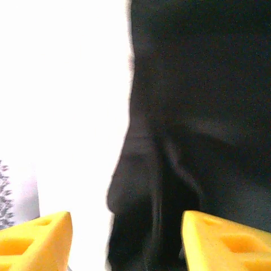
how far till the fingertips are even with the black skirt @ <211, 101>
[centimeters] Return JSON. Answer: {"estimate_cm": 8.0}
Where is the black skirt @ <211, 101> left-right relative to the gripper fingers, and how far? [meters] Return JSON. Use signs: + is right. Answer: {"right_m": 0.059}
